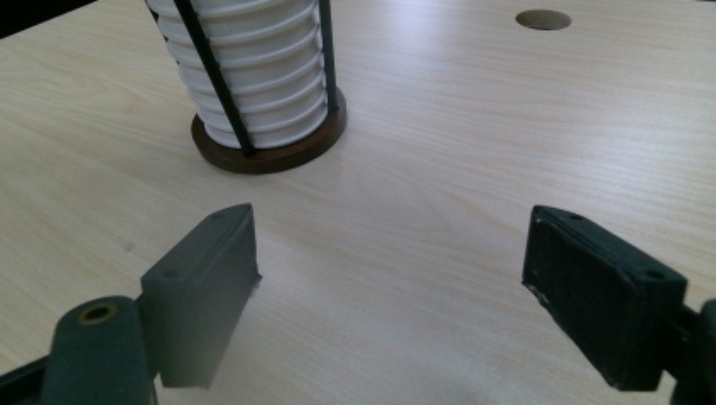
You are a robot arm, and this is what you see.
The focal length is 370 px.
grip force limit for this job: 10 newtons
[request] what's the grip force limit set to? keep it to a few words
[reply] 10 newtons
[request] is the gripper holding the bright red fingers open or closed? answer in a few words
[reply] open, but they're black, not red
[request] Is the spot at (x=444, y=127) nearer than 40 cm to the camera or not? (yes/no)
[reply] Yes
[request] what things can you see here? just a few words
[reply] ribbed white object with dark base, wooden table, round hole, gripper fingers
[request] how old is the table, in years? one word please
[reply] unknown
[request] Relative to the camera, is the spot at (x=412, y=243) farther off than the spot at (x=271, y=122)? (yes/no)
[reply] No
